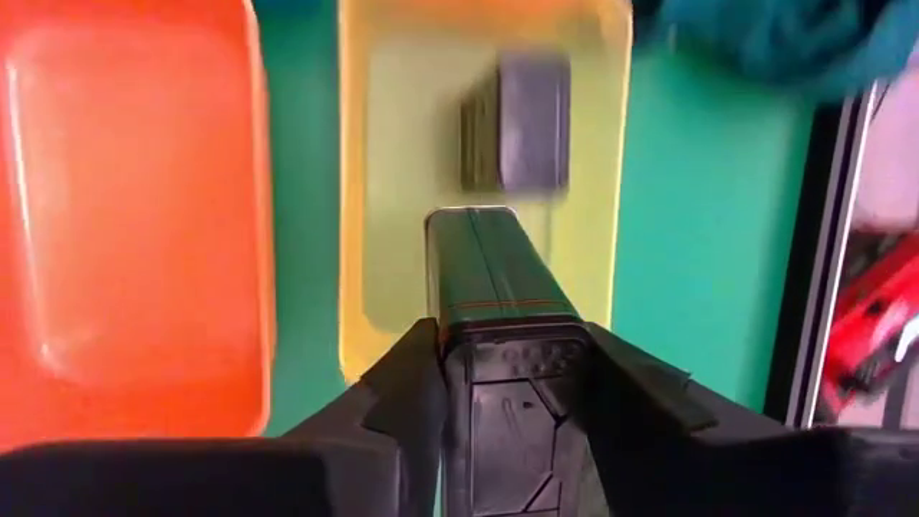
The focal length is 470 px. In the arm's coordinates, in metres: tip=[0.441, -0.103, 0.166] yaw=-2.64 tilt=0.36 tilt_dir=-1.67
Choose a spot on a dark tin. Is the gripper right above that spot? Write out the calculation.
Dark tin: at (488, 273)
Spot straight below the gripper: (511, 340)
Offset right in the image: about -0.006 m
Offset up in the image: about 0.016 m
Image right, in the arm's axes = (cos(yaw), sin(yaw)) = (cos(-2.64), sin(-2.64)) = (-0.877, -0.481)
Image up, in the arm's axes = (-sin(yaw), cos(yaw)) = (0.481, -0.877)
Move = offset right * image right + offset up * image up = -0.006 * (-0.877, -0.481) + 0.016 * (0.481, -0.877) = (0.013, -0.011) m
Target = tip + move = (0.441, -0.103) + (0.013, -0.011) = (0.454, -0.114) m
Distance to move = sqrt(0.013^2 + (-0.011)^2) = 0.017 m
Lined up (within 0.02 m)? 0.017 < 0.02, so yes
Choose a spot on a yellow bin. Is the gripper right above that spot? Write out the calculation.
Yellow bin: at (376, 173)
Spot straight below the gripper: (511, 340)
Offset right in the image: about -0.027 m
Offset up in the image: about 0.057 m
Image right, in the arm's axes = (cos(yaw), sin(yaw)) = (cos(-2.64), sin(-2.64)) = (-0.877, -0.481)
Image up, in the arm's axes = (-sin(yaw), cos(yaw)) = (0.481, -0.877)
Move = offset right * image right + offset up * image up = -0.027 * (-0.877, -0.481) + 0.057 * (0.481, -0.877) = (0.051, -0.037) m
Target = tip + move = (0.441, -0.103) + (0.051, -0.037) = (0.492, -0.140) m
Distance to move = sqrt(0.051^2 + (-0.037)^2) = 0.063 m
Lined up (within 0.02 m)? 0.063 >= 0.02, so no
